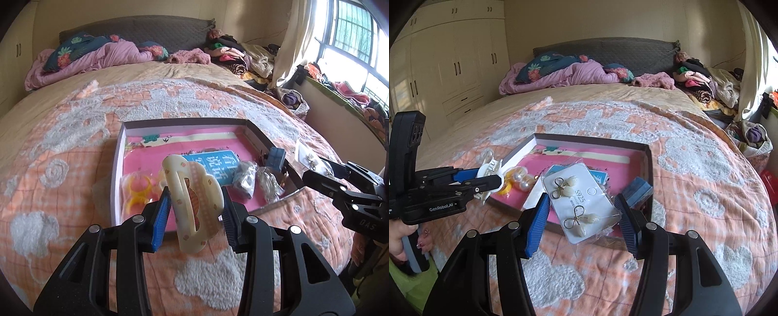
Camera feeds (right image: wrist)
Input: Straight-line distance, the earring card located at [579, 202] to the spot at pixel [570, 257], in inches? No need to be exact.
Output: approx 5 inches
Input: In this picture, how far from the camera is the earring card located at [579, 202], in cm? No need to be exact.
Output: 11 centimetres or so.
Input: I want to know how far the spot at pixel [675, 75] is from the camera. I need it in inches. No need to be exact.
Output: The camera is 52 inches from the spot at pixel [675, 75].
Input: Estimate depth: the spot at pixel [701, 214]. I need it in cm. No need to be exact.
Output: Depth: 18 centimetres.
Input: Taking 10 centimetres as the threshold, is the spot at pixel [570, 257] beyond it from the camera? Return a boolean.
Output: True
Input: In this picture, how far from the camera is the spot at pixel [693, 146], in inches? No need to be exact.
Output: Close to 14 inches.
